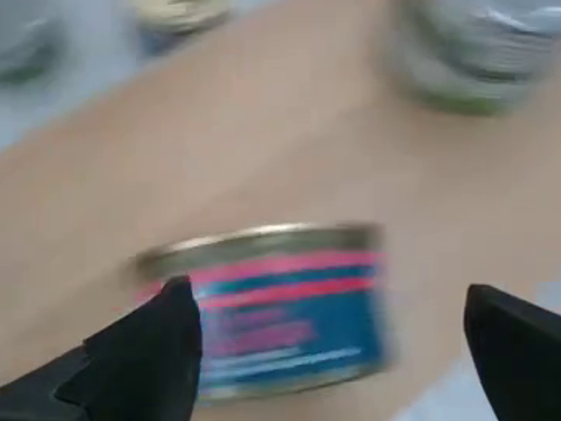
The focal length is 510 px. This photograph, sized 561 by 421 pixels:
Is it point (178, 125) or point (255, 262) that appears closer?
point (255, 262)

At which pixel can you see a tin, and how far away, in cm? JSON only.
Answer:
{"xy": [283, 329], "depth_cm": 16.7}

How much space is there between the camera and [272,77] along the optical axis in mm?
255

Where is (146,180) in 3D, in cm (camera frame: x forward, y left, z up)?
(23.3, 6.1, 1.3)

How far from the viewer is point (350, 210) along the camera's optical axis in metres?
0.23

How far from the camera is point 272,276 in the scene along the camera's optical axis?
6.72 inches

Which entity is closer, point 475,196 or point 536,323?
point 536,323

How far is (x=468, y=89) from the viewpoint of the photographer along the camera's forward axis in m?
0.22

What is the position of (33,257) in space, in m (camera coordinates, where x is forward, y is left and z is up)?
(0.218, 0.106, -0.020)

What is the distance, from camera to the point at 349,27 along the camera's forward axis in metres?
0.27

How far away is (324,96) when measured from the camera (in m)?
0.25

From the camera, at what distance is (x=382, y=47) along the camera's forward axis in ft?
0.86

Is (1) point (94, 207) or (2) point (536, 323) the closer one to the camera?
(2) point (536, 323)

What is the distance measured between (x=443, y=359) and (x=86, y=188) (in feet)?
0.57

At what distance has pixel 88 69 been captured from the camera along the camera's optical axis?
417 millimetres

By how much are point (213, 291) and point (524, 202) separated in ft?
0.51

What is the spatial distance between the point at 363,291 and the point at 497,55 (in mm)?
111

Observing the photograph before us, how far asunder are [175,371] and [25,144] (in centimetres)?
18.9
